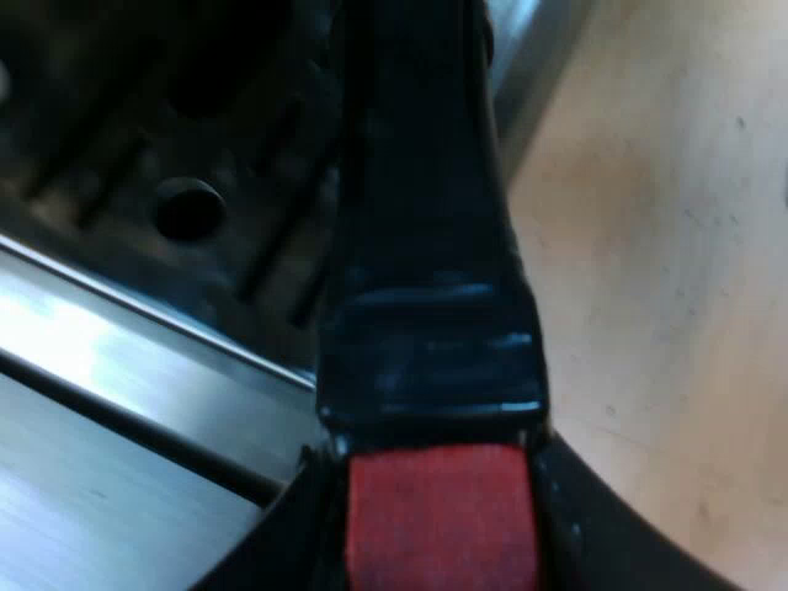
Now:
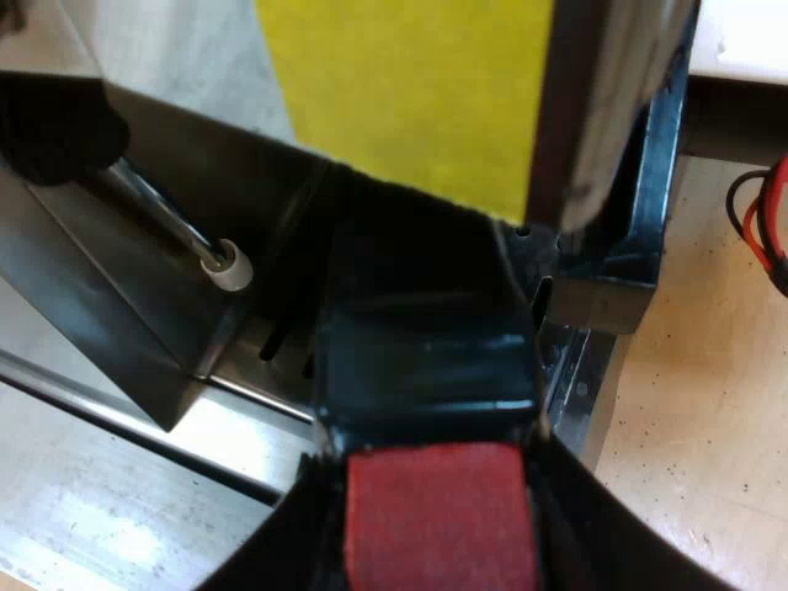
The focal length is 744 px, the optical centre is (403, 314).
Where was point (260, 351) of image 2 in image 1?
[20, 187]
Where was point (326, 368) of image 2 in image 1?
moved
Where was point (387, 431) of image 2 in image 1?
moved
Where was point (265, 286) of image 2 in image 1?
[42, 113]
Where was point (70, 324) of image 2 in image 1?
out of view
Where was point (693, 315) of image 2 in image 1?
[570, 220]
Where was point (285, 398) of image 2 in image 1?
[41, 245]
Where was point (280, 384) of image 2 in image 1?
[37, 228]
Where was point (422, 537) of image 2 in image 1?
moved
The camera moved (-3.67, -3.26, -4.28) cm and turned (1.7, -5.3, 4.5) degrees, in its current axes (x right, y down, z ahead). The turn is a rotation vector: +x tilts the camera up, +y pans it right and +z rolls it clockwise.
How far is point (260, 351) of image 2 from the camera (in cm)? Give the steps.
Same point in image 1: (20, 187)
Lens distortion: small
With the camera's turn undone = (20, 187) rotated by (-1.7, 5.3, -4.5) degrees = (97, 241)
Shift in x = 97 - 260 = -163 px
Pixels from centre = 97 - 403 = -306 px
Depth = (focal length * move right - pixels from centre * move ahead) / shift = (744 * (-3.67) - (-306) * (-4.28)) / (-163) = (-2730.48 - 1309.68) / (-163) = -4040.16 / (-163) = 24.8 cm
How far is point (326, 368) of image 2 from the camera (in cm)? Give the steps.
Same point in image 1: it moved, so can't triangulate
Depth by eye: about 9.4 cm
